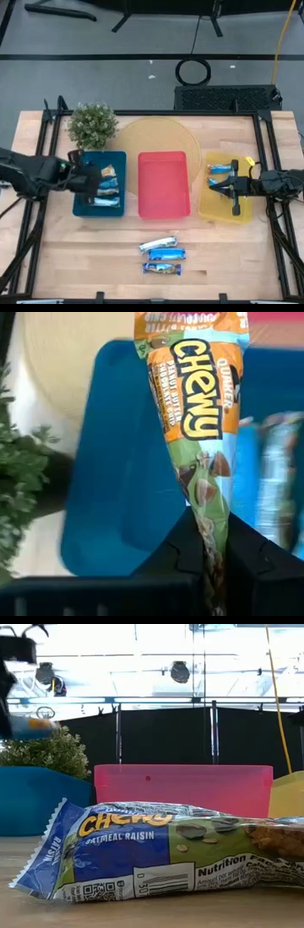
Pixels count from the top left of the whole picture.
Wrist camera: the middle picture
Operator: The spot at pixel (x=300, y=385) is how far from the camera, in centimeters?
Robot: 19.5
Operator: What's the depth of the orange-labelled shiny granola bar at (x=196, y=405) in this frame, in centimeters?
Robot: 8.0
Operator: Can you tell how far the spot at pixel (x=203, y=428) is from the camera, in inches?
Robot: 3.1
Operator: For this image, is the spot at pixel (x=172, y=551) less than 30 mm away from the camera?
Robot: No
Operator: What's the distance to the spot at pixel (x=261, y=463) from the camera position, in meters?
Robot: 0.195
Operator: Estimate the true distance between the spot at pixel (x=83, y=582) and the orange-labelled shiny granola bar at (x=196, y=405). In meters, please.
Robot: 0.058
